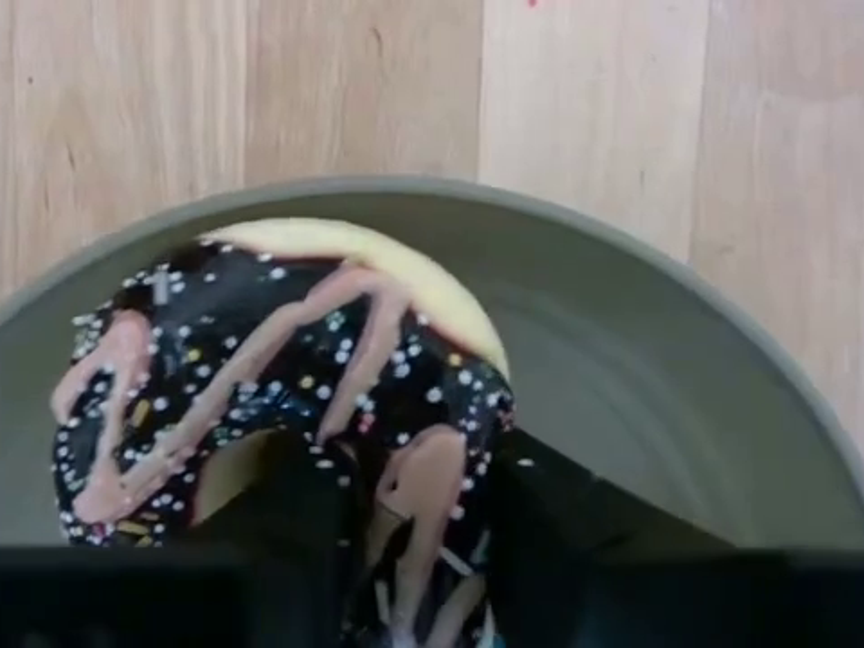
Tell me whether the brown-white donut at (260, 362) is left or right of the gray plate at (636, 362) in the image.
=> Left.
Does the brown-white donut at (260, 362) have to move farther from or closer to the camera to get to the gray plate at (636, 362)?
=> Farther.
